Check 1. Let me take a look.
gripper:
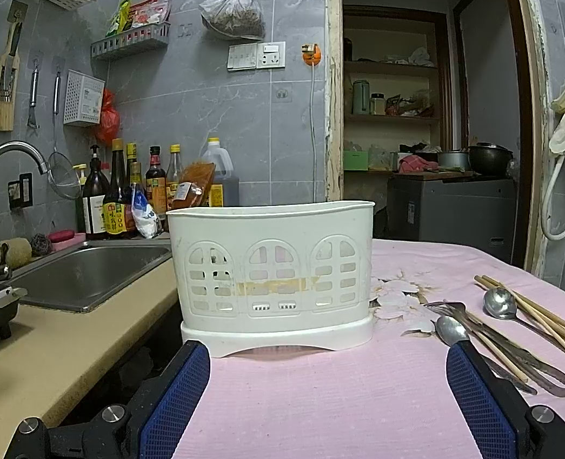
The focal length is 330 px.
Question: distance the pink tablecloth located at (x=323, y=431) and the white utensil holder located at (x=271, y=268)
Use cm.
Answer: Approx. 13.5 centimeters.

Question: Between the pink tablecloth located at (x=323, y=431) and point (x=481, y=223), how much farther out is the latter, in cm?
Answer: Approx. 108.3 centimeters.

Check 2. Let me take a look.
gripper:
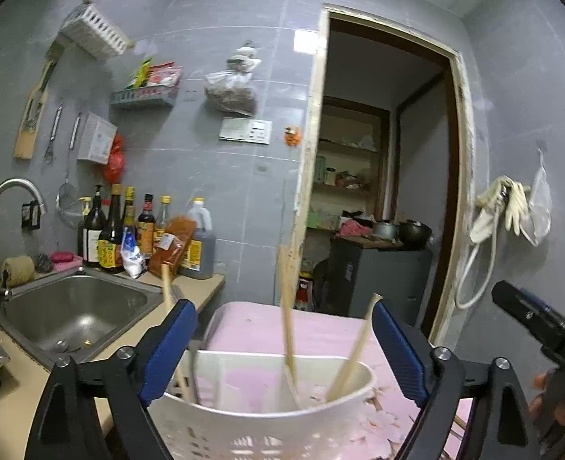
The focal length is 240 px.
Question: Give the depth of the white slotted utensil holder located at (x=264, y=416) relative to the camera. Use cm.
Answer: Approx. 11.8 centimeters.

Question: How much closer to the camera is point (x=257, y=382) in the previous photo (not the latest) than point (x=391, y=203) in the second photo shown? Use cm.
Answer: 169.3 centimeters.

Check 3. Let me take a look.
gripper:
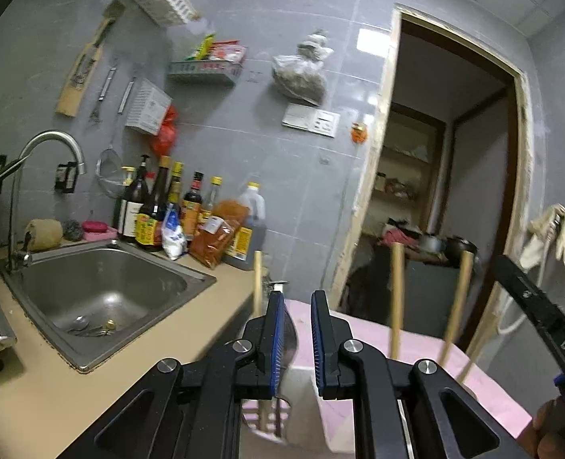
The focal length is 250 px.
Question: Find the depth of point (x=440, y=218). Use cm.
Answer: Approx. 171.1 centimeters.

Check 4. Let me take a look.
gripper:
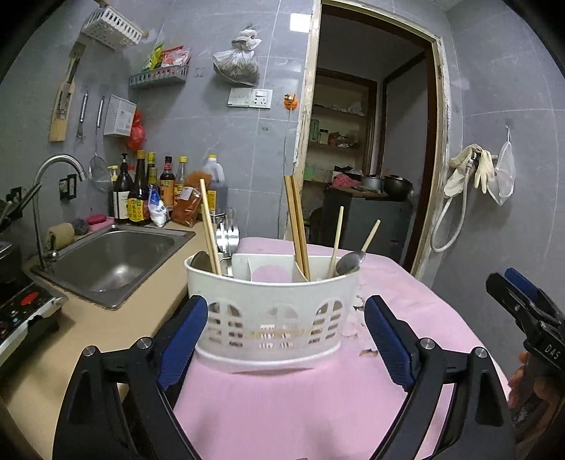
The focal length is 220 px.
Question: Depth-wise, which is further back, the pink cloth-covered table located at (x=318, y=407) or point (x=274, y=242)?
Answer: Point (x=274, y=242).

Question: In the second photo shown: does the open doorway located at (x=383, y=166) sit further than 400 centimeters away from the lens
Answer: Nope.

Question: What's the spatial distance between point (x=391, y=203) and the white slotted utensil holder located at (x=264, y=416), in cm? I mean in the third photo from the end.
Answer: Approx. 207.7 centimeters.

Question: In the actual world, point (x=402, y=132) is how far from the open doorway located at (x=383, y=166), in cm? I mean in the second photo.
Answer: Approx. 36.2 centimeters.

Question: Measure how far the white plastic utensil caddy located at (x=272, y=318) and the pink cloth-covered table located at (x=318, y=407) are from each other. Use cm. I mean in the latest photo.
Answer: Approx. 11.4 centimeters.

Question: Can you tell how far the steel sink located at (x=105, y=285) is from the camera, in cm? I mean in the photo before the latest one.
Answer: Approx. 53.3 centimeters.

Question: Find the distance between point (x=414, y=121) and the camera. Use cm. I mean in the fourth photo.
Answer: Approx. 121.8 centimeters.

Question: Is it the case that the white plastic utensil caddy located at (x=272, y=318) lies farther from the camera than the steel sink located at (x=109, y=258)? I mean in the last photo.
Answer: Nope.

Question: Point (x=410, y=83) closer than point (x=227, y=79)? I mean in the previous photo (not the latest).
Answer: Nope.

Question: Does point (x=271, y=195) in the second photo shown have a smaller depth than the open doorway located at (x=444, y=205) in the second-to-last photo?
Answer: Yep.

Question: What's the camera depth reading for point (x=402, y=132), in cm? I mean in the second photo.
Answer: Approx. 181.2 centimeters.

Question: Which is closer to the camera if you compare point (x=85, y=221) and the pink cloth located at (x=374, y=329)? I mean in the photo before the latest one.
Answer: The pink cloth located at (x=374, y=329).

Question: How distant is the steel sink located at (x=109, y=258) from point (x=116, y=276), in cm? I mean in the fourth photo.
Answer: Approx. 6.5 centimeters.

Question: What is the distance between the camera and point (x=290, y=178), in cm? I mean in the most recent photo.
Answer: Approx. 26.7 centimeters.

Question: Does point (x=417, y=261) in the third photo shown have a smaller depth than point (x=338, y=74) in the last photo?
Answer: Yep.

